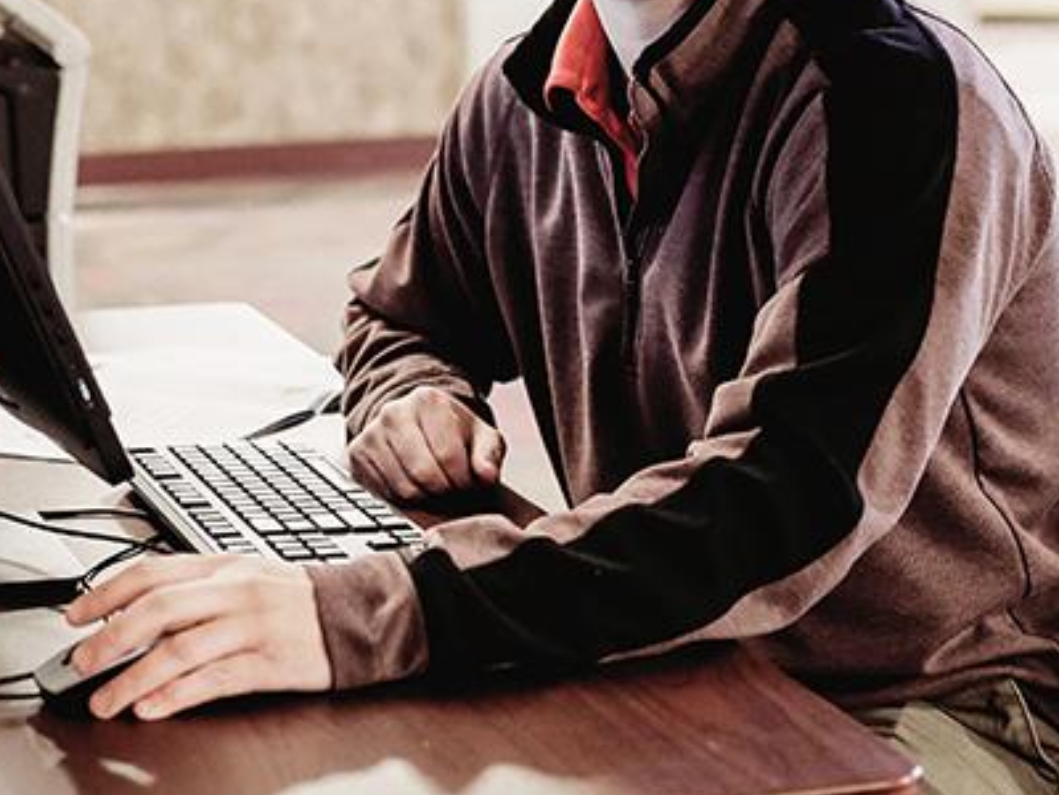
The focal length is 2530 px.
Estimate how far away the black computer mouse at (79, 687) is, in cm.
122.3
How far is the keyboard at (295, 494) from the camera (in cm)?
155.7
